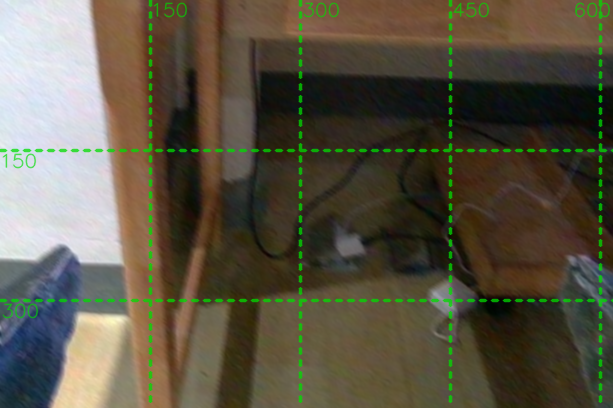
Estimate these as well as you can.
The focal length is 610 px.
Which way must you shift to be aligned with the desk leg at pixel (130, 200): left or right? Left
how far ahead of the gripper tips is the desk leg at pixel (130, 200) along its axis Roughly 0.353 m
